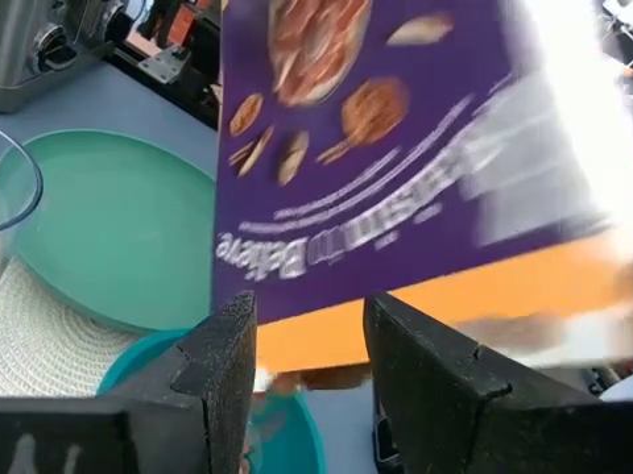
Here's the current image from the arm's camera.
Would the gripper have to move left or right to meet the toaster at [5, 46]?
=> left
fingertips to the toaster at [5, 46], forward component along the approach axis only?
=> 344 millimeters
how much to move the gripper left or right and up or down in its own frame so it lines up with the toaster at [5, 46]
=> 261 millimeters to the left, 93 millimeters up
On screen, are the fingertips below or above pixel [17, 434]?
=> above
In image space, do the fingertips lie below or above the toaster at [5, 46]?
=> below
